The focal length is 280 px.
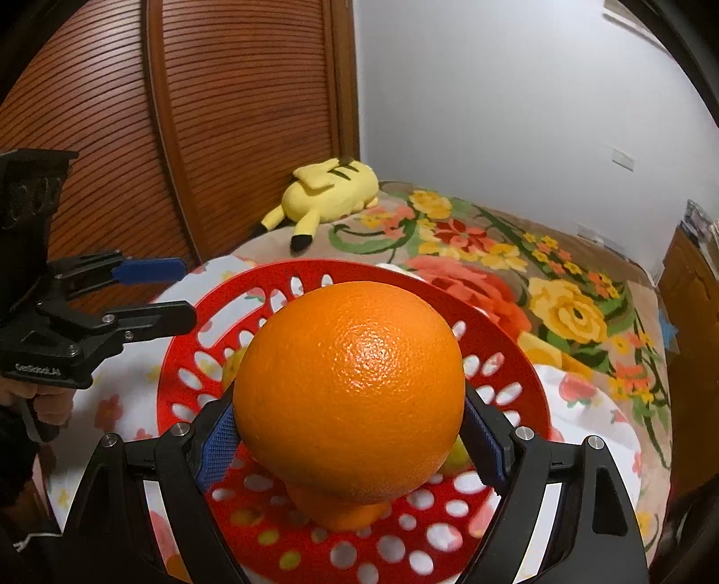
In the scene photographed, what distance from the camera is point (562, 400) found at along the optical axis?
353 mm

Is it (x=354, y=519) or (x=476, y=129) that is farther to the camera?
(x=476, y=129)

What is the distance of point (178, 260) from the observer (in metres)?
0.174

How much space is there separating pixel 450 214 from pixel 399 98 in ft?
3.754

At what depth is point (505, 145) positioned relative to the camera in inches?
53.40

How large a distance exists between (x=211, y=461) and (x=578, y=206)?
2023 mm

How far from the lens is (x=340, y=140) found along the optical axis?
103.4 centimetres

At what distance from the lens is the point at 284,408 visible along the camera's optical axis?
6.9 cm

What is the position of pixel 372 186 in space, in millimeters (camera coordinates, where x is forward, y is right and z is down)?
(1010, 78, -433)

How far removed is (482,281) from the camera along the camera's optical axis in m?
0.749

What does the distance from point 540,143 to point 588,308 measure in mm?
1200

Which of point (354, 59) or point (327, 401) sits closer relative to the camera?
point (327, 401)

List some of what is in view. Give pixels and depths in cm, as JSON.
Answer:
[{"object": "perforated red plastic basket", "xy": [484, 338], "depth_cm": 18.2}, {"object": "round dimpled orange", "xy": [351, 395], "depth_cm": 6.7}]

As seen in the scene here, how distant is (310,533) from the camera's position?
0.392 ft

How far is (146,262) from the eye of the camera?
0.158 metres

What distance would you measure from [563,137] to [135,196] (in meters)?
2.041

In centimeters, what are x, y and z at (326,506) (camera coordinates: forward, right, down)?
(10.9, -1.3, 10.4)
